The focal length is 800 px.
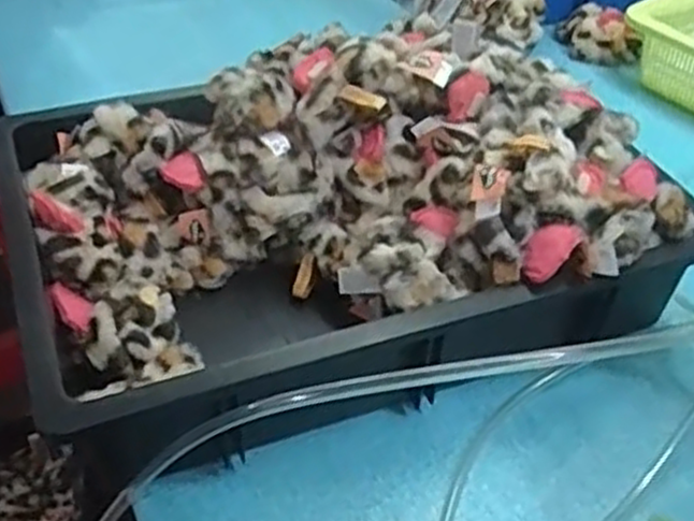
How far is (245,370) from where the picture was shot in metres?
0.43

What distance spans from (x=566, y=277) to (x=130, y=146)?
32.6cm

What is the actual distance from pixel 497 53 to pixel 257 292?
0.830ft

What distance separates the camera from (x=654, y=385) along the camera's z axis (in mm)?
557

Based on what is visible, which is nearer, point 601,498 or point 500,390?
point 601,498

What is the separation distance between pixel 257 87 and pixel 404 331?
0.734 ft

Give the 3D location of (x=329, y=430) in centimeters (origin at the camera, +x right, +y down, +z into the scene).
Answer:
(-1.1, 11.0, 51.8)

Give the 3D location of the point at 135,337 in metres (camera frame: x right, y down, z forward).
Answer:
(-0.138, 0.051, 0.523)

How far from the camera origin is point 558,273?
1.602 feet

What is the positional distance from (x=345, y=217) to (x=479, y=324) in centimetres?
16.3

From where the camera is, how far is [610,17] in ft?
3.01

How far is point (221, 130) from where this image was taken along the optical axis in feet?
1.95

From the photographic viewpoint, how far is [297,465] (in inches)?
19.56

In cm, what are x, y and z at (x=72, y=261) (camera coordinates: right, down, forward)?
(-17.8, 0.1, 52.3)

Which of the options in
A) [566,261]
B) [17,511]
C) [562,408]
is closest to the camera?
[566,261]

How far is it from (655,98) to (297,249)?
489mm

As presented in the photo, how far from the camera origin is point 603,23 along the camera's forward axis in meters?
0.92

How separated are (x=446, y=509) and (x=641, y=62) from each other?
0.59 metres

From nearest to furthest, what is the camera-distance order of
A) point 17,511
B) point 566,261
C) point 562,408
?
point 566,261 → point 562,408 → point 17,511

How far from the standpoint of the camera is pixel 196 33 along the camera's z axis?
106.8 cm

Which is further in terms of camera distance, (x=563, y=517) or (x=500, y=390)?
(x=500, y=390)

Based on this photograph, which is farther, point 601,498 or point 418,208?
point 418,208

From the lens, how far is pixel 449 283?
511mm
